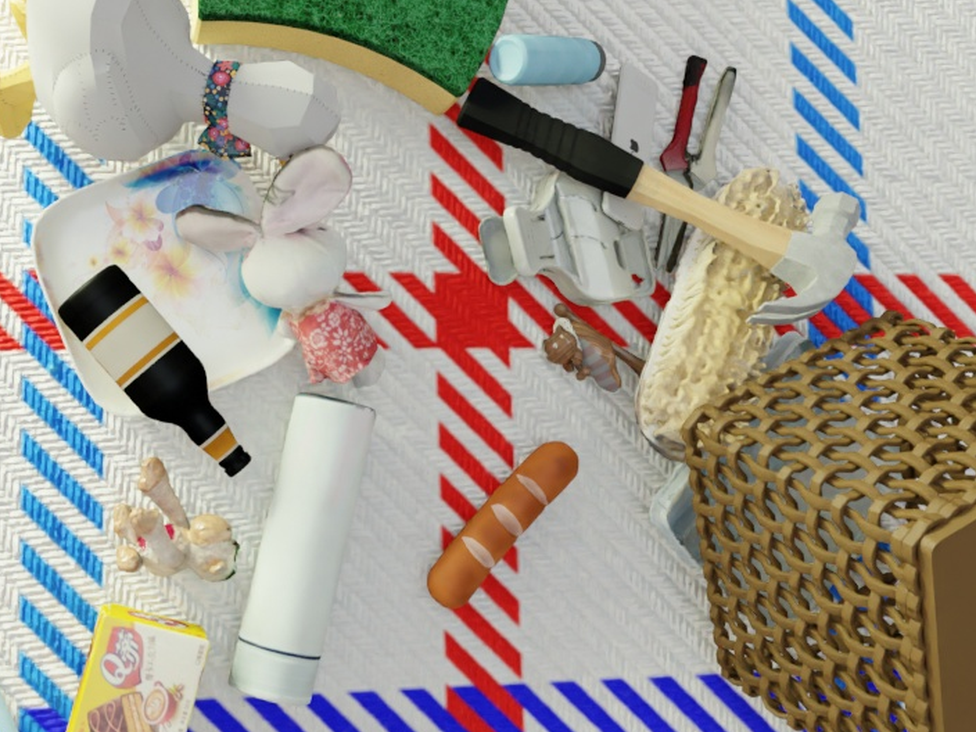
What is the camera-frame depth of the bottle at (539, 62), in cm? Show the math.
Opposite edges: (487, 60), (605, 60)
Physical span across the view ≈ 9.7 cm
Span in pixels = 605 − 487 = 118 px
Focal length ≈ 1270 px
Distance from the camera = focal length × physical span ÷ span in pixels = 1270 × 9.7 ÷ 118 = 104.4 cm
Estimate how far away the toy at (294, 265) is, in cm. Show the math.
Opposite edges: (276, 174), (374, 378)
Physical span across the view ≈ 17.2 cm
Span in pixels = √((374 − 276)² + (378 − 174)²) = 226 px
Distance from the camera = focal length × physical span ÷ span in pixels = 1270 × 17.2 ÷ 226 = 96.7 cm
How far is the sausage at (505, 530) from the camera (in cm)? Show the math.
Opposite edges: (568, 445), (433, 599)
Physical span across the view ≈ 16.4 cm
Span in pixels = √((568 − 433)² + (599 − 445)²) = 205 px
Distance from the camera = focal length × physical span ÷ span in pixels = 1270 × 16.4 ÷ 205 = 101.6 cm
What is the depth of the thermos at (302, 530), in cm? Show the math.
Opposite edges: (339, 398), (268, 701)
Physical span across the view ≈ 23.9 cm
Span in pixels = √((339 − 268)² + (701 − 398)²) = 311 px
Distance from the camera = focal length × physical span ÷ span in pixels = 1270 × 23.9 ÷ 311 = 97.6 cm
